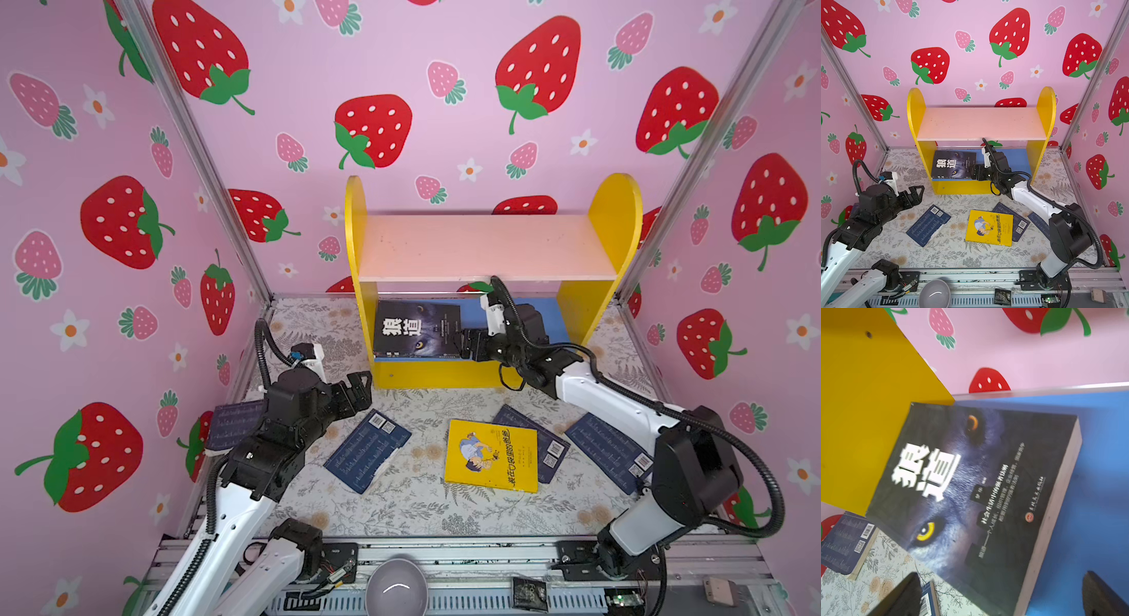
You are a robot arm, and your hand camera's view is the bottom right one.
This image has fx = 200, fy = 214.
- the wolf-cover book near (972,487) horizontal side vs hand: Left
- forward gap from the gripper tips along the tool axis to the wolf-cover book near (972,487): 3 in
